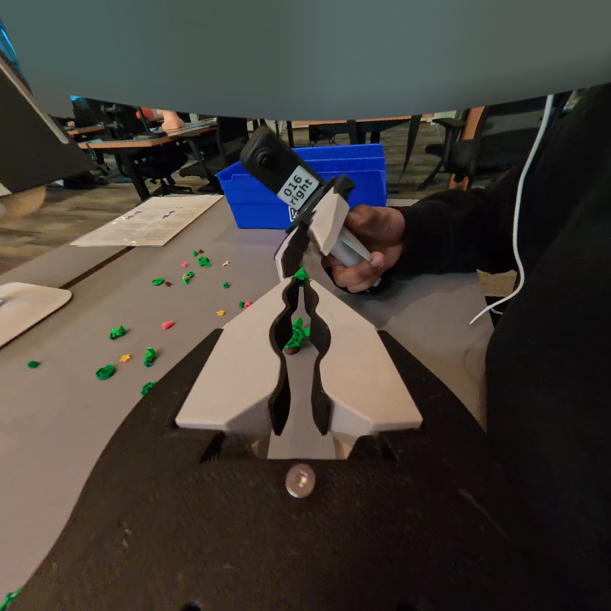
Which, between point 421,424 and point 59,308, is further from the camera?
point 59,308

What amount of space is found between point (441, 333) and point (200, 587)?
10.94 inches

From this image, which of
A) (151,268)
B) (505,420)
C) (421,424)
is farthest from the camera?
(151,268)

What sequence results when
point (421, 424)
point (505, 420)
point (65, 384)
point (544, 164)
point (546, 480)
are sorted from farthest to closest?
1. point (65, 384)
2. point (544, 164)
3. point (505, 420)
4. point (546, 480)
5. point (421, 424)

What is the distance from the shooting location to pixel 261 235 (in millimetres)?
485

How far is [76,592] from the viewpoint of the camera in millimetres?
38

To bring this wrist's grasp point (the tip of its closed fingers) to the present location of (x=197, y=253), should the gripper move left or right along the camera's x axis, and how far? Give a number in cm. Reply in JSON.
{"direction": "left", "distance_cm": 18.8}

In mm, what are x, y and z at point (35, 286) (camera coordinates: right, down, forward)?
(-423, -30, 402)

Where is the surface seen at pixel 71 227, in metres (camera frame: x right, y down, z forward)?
(-2.358, -0.787, 2.582)

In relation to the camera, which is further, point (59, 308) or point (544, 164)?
point (59, 308)

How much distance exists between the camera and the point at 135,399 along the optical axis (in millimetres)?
239

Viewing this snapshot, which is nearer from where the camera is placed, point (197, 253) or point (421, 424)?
point (421, 424)

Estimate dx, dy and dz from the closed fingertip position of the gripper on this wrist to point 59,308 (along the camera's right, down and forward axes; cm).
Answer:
(-34.3, 1.9, 20.6)

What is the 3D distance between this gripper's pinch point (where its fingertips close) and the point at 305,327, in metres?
0.14

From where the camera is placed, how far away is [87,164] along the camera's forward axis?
35.9cm

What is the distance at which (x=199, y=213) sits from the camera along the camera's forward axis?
1.951 ft

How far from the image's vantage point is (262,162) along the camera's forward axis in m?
0.25

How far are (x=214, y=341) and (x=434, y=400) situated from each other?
7.1 cm

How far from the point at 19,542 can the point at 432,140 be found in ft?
16.93

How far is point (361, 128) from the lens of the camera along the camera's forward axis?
1.46 m

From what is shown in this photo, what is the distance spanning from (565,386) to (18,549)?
0.35 m

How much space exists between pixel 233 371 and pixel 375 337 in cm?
5.0

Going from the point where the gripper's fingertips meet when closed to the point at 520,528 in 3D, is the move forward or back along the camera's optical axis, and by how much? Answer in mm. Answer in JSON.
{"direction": "back", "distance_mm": 105}

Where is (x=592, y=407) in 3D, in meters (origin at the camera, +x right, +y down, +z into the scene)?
(0.155, 0.055, 0.138)

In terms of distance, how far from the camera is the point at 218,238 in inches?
19.26

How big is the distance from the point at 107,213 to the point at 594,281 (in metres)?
3.70

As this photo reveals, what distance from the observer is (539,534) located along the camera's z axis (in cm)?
13.1
